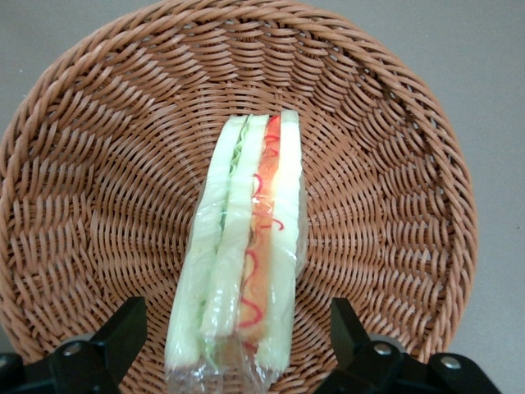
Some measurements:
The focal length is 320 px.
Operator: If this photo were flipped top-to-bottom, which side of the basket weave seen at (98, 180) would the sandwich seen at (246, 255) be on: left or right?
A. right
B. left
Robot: A
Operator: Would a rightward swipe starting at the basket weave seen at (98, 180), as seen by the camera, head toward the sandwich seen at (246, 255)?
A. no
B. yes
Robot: B
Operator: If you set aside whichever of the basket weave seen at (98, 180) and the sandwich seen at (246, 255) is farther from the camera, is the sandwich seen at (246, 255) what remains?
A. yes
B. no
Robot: A
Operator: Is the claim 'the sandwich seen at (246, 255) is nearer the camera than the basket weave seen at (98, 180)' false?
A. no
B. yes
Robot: A
